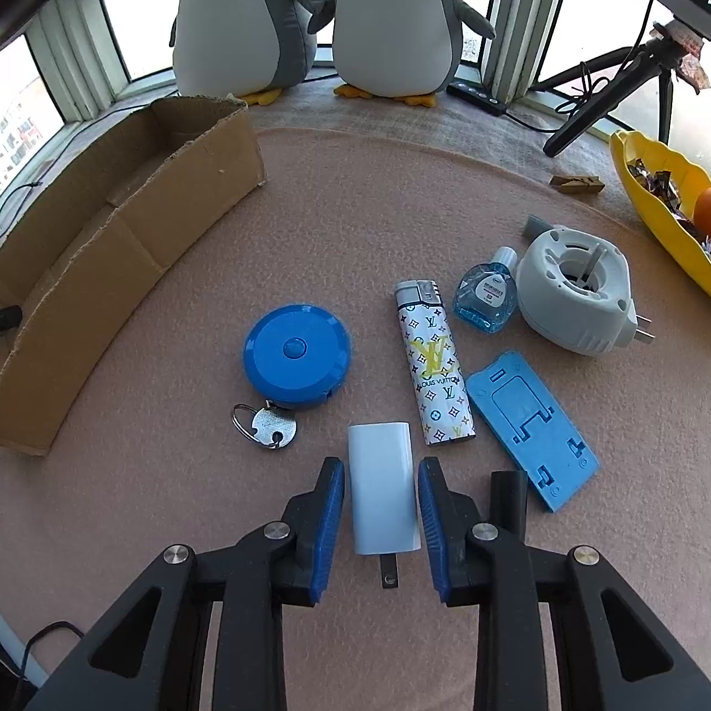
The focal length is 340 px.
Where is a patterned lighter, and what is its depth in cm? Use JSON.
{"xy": [440, 391], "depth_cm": 14.9}
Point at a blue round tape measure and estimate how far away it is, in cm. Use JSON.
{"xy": [297, 349], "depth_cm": 14.4}
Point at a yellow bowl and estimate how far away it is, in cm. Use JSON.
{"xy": [625, 144], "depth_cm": 17.9}
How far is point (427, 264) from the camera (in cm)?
18.3
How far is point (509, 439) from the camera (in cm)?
15.0
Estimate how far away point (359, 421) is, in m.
0.15
